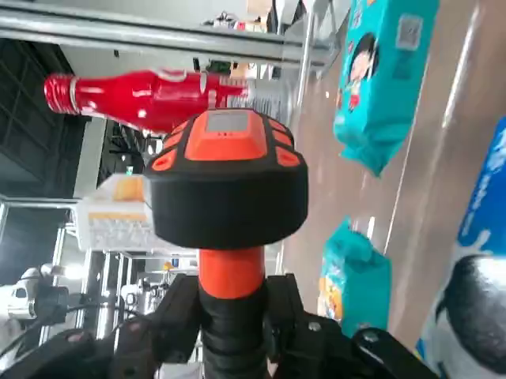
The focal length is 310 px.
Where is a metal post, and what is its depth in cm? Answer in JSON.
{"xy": [39, 23], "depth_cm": 45.5}
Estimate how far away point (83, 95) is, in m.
0.230
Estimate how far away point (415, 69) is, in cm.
17.3
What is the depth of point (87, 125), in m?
5.380
